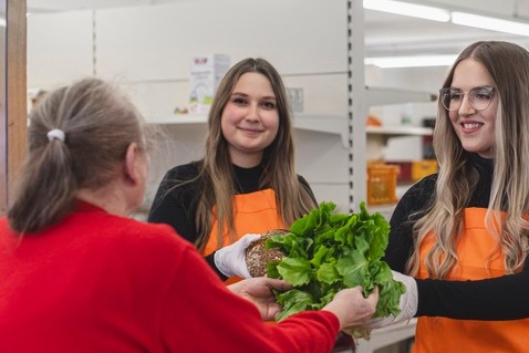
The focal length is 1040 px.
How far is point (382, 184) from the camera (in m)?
5.438
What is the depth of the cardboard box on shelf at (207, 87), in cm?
462.1
